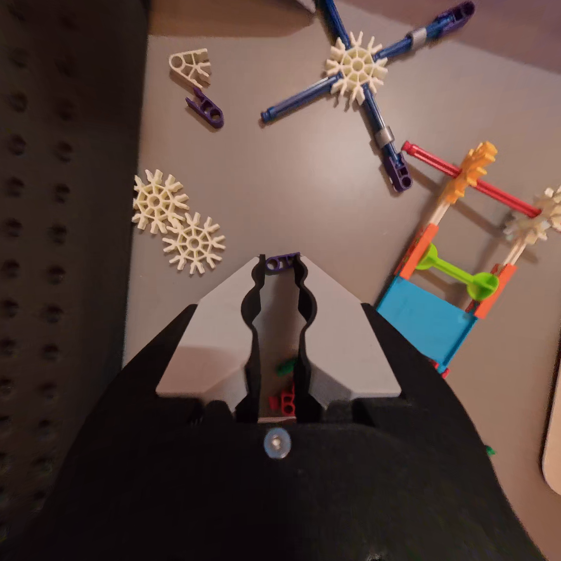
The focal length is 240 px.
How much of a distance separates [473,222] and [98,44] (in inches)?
9.70

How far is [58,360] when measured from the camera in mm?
132

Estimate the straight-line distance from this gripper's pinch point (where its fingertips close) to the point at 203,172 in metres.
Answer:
0.073

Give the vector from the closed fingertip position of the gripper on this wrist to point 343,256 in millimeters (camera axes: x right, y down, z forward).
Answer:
(42, -2, 7)

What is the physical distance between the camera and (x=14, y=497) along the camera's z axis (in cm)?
13.5

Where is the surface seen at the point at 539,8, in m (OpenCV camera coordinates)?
(0.170, -0.178, 0.154)

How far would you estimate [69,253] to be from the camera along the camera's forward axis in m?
0.128

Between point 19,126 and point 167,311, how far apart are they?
0.121 metres

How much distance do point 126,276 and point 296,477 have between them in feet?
0.486

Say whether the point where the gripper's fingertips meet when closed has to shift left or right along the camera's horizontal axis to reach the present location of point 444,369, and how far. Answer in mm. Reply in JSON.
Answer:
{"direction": "right", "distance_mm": 109}

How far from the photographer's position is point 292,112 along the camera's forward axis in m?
0.150

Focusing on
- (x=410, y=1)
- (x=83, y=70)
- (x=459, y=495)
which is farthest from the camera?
(x=410, y=1)

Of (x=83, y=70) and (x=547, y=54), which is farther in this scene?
(x=547, y=54)

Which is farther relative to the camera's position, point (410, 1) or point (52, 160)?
point (410, 1)

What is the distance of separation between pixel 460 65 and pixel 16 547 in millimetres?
403

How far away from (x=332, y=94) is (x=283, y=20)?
0.052 m

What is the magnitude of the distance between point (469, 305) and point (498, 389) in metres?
0.074

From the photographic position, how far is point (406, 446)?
0.049m

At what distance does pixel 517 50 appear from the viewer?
156mm

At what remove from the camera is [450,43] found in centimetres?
15.3

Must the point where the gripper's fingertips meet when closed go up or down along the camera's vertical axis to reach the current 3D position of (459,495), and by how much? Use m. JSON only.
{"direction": "down", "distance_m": 0.054}

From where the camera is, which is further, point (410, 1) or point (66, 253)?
point (410, 1)

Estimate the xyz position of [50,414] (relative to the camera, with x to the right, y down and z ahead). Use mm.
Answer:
(-130, 76, 133)

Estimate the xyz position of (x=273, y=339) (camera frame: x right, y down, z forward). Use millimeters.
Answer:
(-5, 40, 161)

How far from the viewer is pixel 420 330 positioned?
0.160m

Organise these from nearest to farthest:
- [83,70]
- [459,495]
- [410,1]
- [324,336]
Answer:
[459,495], [324,336], [83,70], [410,1]

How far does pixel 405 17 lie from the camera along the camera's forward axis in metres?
0.150
